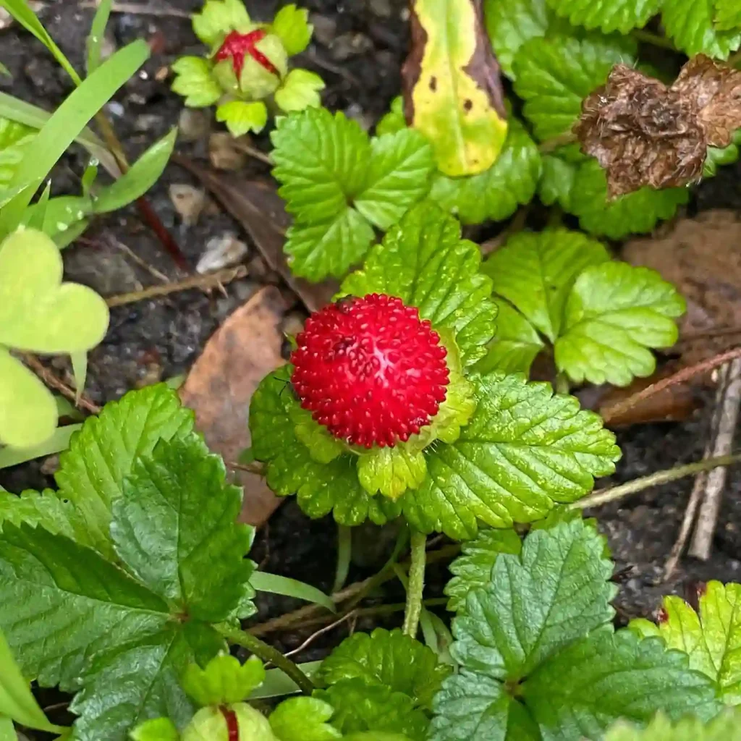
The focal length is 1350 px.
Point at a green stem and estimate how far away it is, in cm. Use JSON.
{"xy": [415, 584], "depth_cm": 11.7}
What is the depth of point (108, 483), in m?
0.109
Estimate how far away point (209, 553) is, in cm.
9.9
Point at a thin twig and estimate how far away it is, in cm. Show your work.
Location: (180, 286)
Endpoints: (106, 302), (245, 271)
Size in pixels = √((245 - 106)² + (302 - 271)²) = 142 px
Actual size ≈ 1.4 cm
Depth = focal length · actual size / size in pixels = 1350 · 1.4 / 142 = 13.3 cm
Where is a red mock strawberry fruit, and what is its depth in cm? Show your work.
Location: (370, 370)
Endpoints: (302, 332), (438, 407)
Size in pixels = √((438 - 302)² + (407 - 332)²) = 155 px
Actual size ≈ 1.2 cm
Depth = focal length · actual size / size in pixels = 1350 · 1.2 / 155 = 10.5 cm
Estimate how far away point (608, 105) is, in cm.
11.8
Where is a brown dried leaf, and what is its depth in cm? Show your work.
Location: (236, 388)
Endpoints: (240, 519), (247, 302)
Size in pixels = √((247 - 240)² + (519 - 302)²) = 217 px
Actual size ≈ 2.1 cm
Depth = focal length · actual size / size in pixels = 1350 · 2.1 / 217 = 13.1 cm
